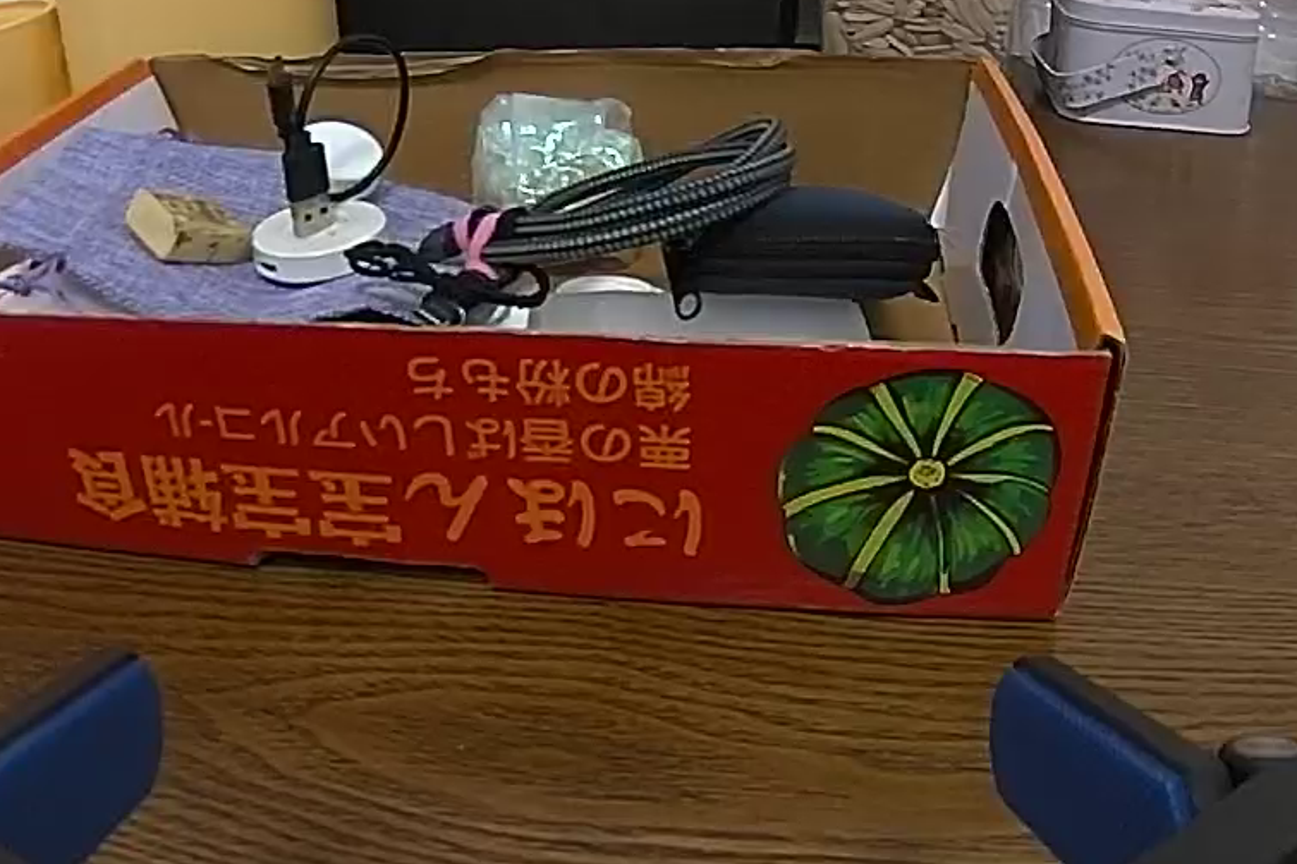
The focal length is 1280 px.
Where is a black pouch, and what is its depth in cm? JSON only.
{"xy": [809, 239], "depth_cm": 31.6}
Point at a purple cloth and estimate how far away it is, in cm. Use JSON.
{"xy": [66, 208], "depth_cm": 34.3}
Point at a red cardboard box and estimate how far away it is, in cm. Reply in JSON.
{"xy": [461, 462], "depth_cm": 27.7}
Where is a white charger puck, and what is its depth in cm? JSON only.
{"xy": [316, 248], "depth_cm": 35.7}
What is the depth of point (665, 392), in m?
0.26
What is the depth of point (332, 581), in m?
0.30
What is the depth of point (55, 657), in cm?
27.9
